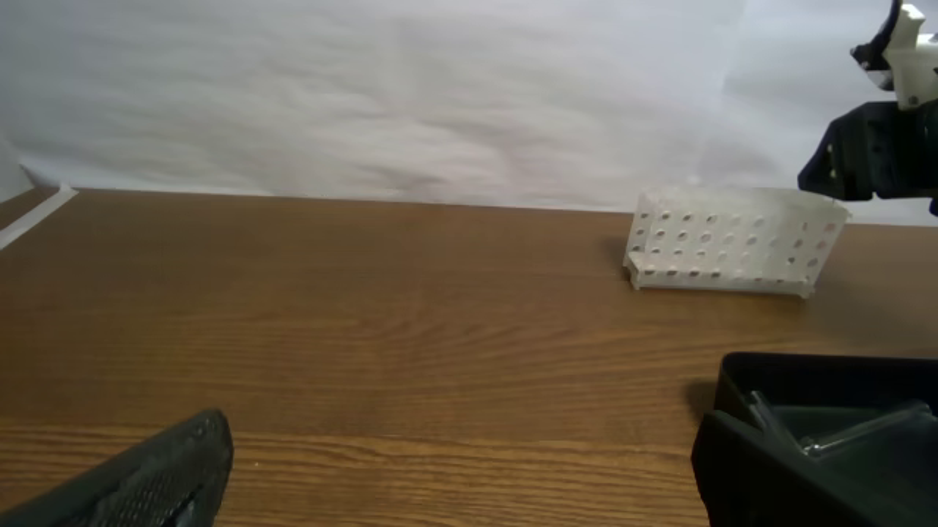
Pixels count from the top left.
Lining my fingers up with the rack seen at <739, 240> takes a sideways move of 25.4 centimeters to the right.
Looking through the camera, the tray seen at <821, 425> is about 32.4 centimeters away.
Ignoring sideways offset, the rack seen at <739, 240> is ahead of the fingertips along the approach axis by 34.7 centimeters.
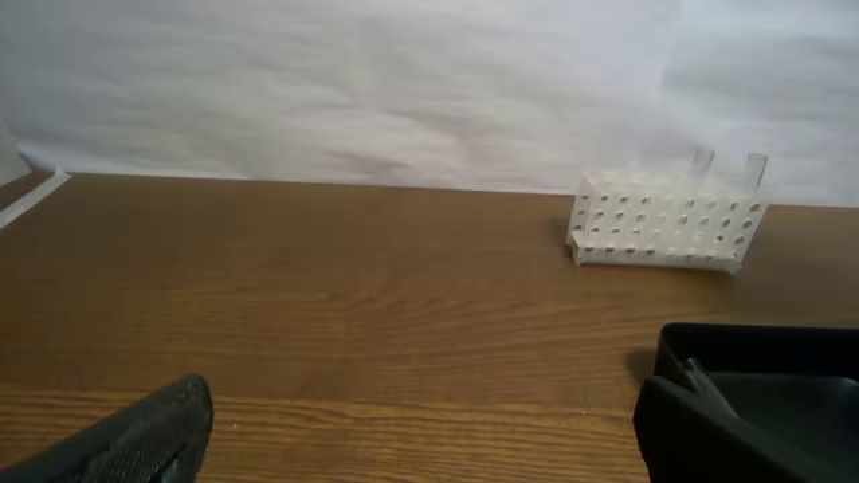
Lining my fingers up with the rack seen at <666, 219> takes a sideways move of 24.5 centimeters to the right.
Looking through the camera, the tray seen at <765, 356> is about 33.2 centimeters away.
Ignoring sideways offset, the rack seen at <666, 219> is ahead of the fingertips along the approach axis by 34.9 centimeters.
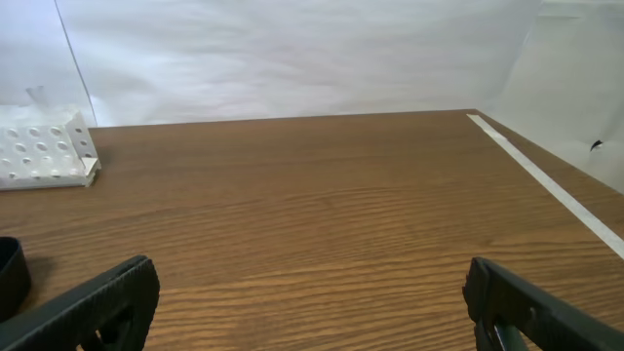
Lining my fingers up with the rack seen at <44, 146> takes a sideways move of 34.1 centimeters to the left.
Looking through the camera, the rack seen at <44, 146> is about 38.1 centimeters away.
